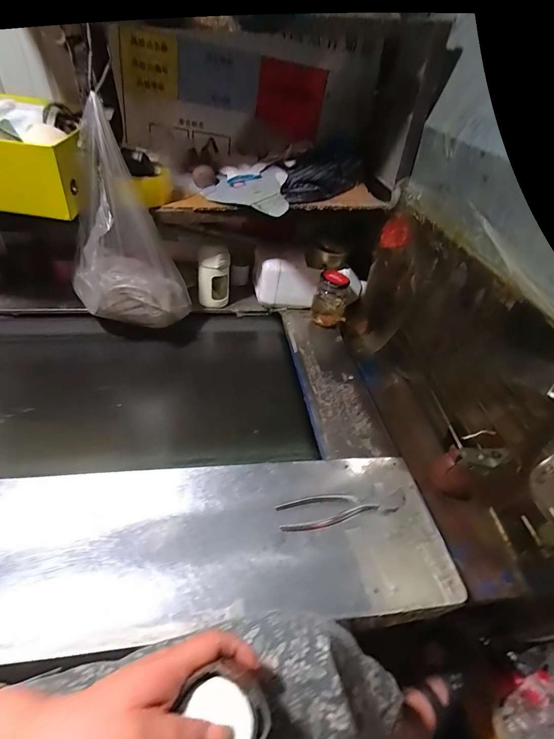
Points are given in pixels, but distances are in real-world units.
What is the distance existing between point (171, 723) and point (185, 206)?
81.8 cm

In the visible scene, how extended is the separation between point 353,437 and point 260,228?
1.969 feet

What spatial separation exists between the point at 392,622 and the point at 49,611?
1.352ft

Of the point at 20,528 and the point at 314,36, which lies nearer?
the point at 20,528

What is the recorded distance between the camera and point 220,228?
99.2 cm

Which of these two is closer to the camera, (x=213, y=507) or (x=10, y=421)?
(x=213, y=507)

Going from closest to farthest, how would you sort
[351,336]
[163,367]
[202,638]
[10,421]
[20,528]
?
[202,638] → [20,528] → [10,421] → [163,367] → [351,336]

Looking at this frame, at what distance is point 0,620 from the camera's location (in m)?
0.436

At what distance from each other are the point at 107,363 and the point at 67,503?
35.0 centimetres

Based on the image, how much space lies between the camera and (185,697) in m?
0.257

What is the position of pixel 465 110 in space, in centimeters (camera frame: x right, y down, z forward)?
(30.6, -42.0, 62.0)

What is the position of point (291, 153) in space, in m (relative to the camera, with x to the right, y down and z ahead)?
(0.034, -0.498, 0.879)

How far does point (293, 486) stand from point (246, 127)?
852 mm

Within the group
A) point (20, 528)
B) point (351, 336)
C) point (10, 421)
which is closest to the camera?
point (20, 528)

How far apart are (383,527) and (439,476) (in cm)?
18.2

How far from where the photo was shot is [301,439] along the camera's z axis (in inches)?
26.97

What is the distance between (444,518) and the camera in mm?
671

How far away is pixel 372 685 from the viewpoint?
0.427 m

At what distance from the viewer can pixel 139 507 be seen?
20.92 inches

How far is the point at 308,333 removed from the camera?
0.981m

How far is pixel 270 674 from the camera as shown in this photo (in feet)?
1.042

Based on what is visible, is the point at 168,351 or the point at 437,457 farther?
the point at 168,351

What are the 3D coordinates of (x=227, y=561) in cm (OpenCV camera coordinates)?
(-6.4, 25.0, 49.6)
